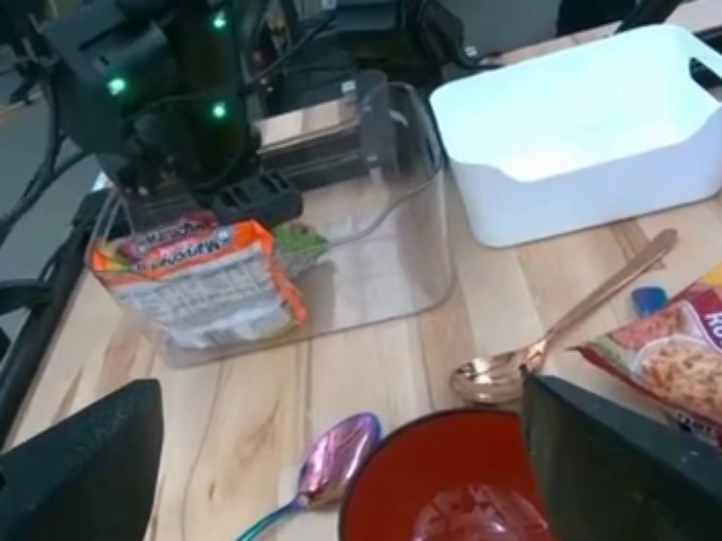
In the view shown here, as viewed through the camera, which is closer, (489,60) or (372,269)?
(372,269)

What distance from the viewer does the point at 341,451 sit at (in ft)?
1.245

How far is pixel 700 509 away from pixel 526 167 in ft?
1.778

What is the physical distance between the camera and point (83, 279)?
638 mm

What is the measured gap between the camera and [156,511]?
1.319 ft

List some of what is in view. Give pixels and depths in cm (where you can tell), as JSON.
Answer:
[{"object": "noodle pack", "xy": [197, 271], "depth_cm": 44.5}, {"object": "spoon", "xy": [279, 513], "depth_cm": 37.6}, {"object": "bin", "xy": [396, 205]}, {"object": "tub", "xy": [587, 113], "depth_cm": 58.0}]

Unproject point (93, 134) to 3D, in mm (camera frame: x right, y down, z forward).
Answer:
(-163, -83, 390)

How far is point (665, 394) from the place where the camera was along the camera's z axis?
345 millimetres

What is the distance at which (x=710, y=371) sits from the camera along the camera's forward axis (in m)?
0.333

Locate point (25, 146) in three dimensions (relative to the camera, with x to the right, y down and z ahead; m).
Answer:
(-1.921, -0.712, 3.635)

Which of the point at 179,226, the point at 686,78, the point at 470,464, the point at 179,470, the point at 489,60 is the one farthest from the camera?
the point at 489,60

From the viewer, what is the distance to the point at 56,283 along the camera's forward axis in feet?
2.009

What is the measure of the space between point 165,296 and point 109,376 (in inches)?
4.29

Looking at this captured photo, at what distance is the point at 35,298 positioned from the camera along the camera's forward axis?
583mm

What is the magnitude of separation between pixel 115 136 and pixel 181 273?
0.104m

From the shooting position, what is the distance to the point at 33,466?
0.068m

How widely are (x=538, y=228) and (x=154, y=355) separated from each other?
314mm

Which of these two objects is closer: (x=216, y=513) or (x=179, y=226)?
(x=216, y=513)
